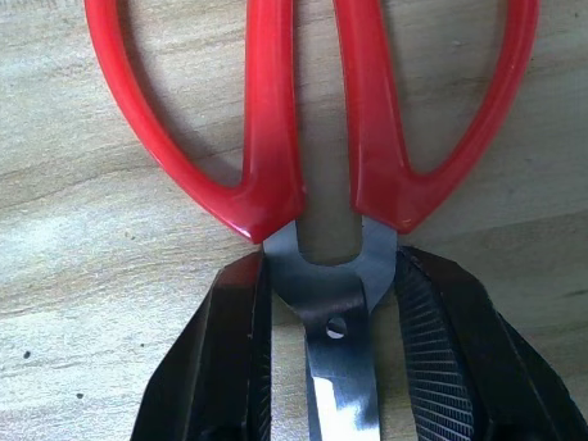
pixel (561, 57) ↔ the scissors located at (272, 86) distance: 6.1 centimeters
depth at pixel (51, 296): 10.8 centimeters
d(pixel (51, 296), pixel (19, 4)): 6.4 centimeters
depth reading for the scissors located at (272, 86): 9.9 centimeters
pixel (132, 57) z-depth: 10.6 centimeters
pixel (19, 4) camera distance: 10.7 centimeters
